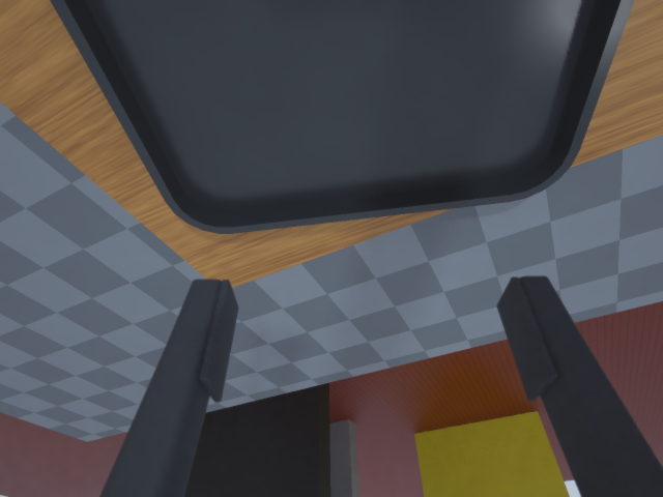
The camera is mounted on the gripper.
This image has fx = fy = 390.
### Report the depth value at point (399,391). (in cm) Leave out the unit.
213.7

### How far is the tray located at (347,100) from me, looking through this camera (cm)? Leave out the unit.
25.5

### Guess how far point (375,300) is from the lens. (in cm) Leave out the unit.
42.1

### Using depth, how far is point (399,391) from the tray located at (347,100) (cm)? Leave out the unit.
210.6

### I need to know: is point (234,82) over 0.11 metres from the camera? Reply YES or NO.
YES

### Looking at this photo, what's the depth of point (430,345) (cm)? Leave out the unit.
49.1

